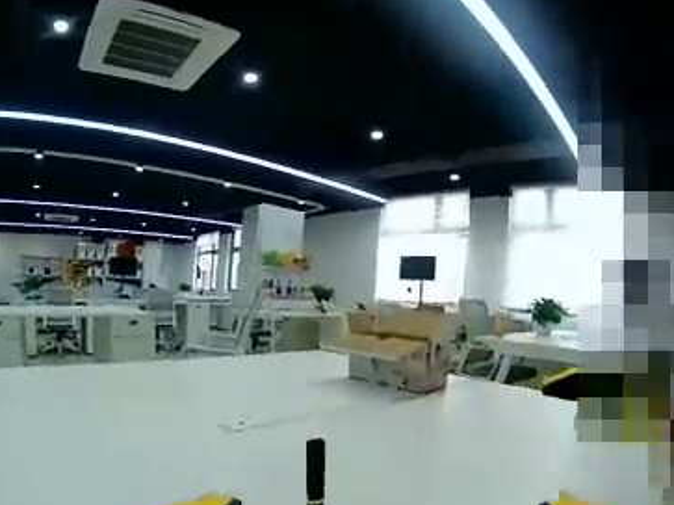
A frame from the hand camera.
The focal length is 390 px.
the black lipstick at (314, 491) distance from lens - 0.3 m
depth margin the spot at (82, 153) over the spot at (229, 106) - 0.6 m
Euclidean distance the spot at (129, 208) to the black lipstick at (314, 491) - 7.0 m
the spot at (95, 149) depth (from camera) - 4.3 m
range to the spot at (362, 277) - 6.1 m
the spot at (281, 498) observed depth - 0.4 m
